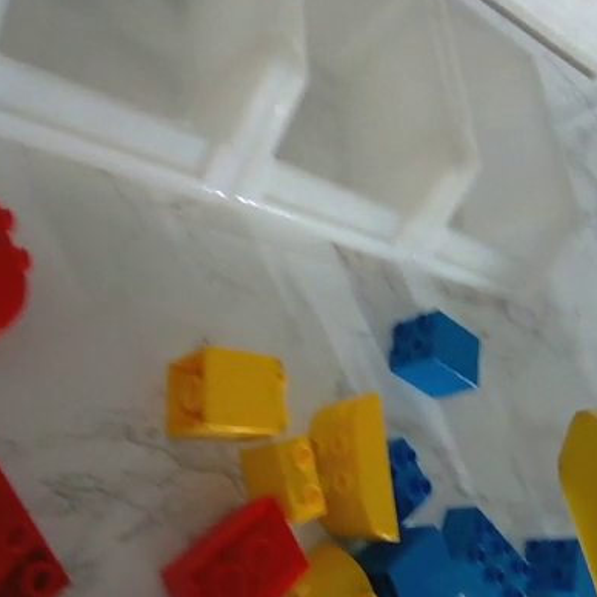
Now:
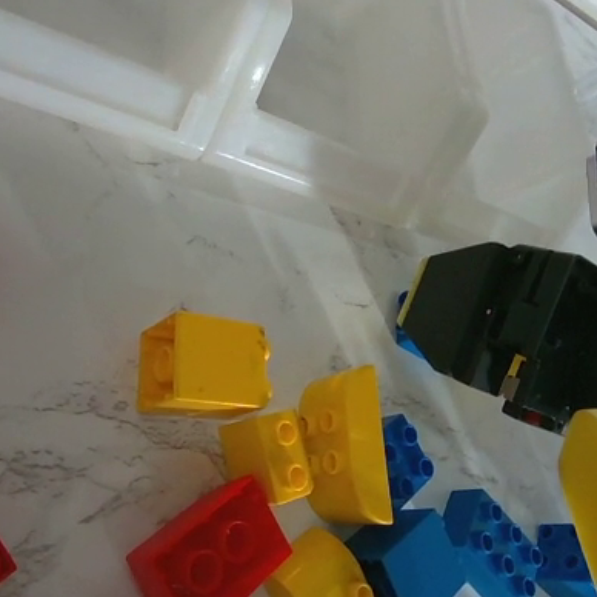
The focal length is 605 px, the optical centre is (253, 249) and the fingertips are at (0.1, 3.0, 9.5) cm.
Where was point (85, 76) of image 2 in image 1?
[122, 132]
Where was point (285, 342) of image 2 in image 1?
[296, 371]
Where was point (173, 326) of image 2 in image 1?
[201, 360]
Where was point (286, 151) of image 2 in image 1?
[297, 195]
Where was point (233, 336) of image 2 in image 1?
[255, 368]
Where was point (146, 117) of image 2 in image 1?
[174, 166]
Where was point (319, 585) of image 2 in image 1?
[333, 596]
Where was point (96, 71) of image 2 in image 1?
[132, 127]
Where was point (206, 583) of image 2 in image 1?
[235, 595]
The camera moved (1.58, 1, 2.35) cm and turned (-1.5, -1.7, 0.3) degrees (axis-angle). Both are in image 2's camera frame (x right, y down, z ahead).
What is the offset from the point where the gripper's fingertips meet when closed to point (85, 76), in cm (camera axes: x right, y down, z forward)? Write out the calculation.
In image 1: (122, 132)
Lens distortion: small
Without the rotation = (122, 132) rotated by (1.5, 1.7, -0.3) degrees = (139, 117)
Disparity in x = 139 - 85 = 54 px
Pixels from centre = 139 - 253 = -114 px
Depth = (focal length * move right - pixels from centre * move ahead) / disparity = (605 * 1.58 - (-114) * 2.35) / 54 = (955.9 - (-267.9)) / 54 = 1223.8 / 54 = 22.7 cm
Right of the camera = (x - centre x) * depth / focal length = (85 - 253) * 22.7 / 605 = -6.3 cm
Down from the camera = (y - centre y) * depth / focal length = (76 - 249) * 22.7 / 605 = -6.5 cm
Offset = (right, down, depth) - fingertips = (-6.3, -6.5, 22.7) - (0.1, 3.0, 9.5) = (-6.4, -9.5, 13.2) cm
Between the fingers? no
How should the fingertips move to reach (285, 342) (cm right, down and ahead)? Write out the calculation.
In image 1: (296, 371)
Lens distortion: small
Without the rotation = (296, 371) rotated by (1.5, 1.7, -0.3) degrees = (314, 355)
Disparity in x = 314 - 285 = 29 px
Pixels from centre = 314 - 253 = 61 px
Depth = (focal length * move right - pixels from centre * move ahead) / disparity = (605 * 1.58 - 61 * 2.35) / 29 = (955.9 - 143.35) / 29 = 812.55 / 29 = 28.0 cm
Right of the camera = (x - centre x) * depth / focal length = (285 - 253) * 28.0 / 605 = 1.5 cm
Down from the camera = (y - centre y) * depth / focal length = (342 - 249) * 28.0 / 605 = 4.3 cm
Offset = (right, down, depth) - fingertips = (1.5, 4.3, 28.0) - (0.1, 3.0, 9.5) = (1.4, 1.3, 18.5) cm
Between the fingers? no
